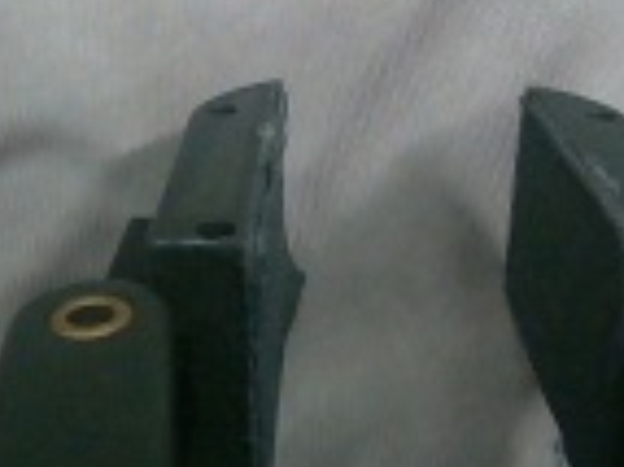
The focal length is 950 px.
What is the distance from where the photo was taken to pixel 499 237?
0.101m

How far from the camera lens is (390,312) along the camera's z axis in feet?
0.329

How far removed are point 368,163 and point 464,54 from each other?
0.022 meters

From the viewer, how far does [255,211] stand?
0.078 meters

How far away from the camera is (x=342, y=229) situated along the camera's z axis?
10.7cm

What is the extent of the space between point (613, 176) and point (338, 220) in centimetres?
3.5

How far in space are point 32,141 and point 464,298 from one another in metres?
0.048

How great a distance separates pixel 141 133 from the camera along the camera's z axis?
0.334ft

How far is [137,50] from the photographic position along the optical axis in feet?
0.370

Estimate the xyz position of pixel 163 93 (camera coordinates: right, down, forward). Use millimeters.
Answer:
(-17, -16, 105)

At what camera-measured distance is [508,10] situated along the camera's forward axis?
0.398ft

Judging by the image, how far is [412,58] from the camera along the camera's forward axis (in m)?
0.117

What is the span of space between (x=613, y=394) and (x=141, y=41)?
0.071 meters

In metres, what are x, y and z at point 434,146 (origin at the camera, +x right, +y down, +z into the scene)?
(0.014, -0.010, 0.105)

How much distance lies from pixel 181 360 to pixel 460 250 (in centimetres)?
3.9

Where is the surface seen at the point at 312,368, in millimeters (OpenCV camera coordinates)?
(0, 14, 104)

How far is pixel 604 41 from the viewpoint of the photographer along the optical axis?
0.121 m
